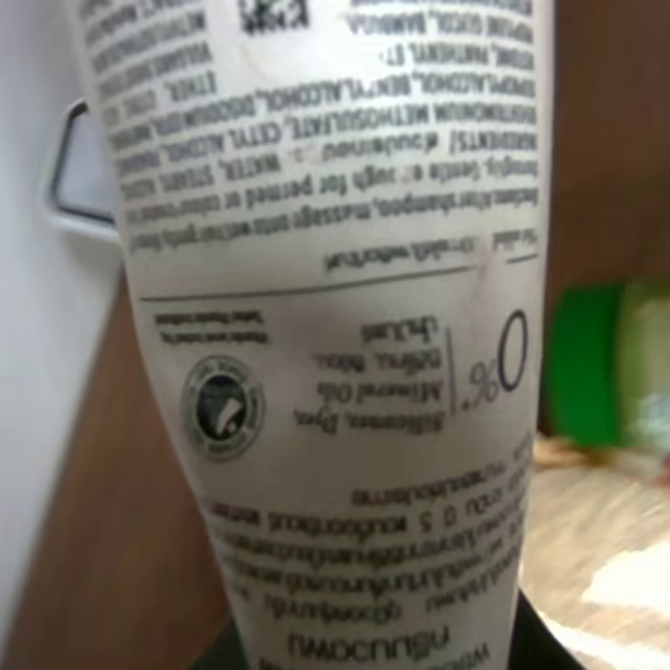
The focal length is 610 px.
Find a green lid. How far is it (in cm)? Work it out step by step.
Pixel: (583, 345)
Opposite edges: (584, 445), (586, 289)
Size in pixels = sqrt((586 - 584)**2 + (445 - 289)**2) = 156 px
Actual size ~ 6.1 cm
Depth = focal length * actual size / size in pixels = 610 * 6.1 / 156 = 23.9 cm
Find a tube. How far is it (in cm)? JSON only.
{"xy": [326, 123], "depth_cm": 4.9}
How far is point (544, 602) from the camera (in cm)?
21.1
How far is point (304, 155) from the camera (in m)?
0.05
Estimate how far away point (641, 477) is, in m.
0.23
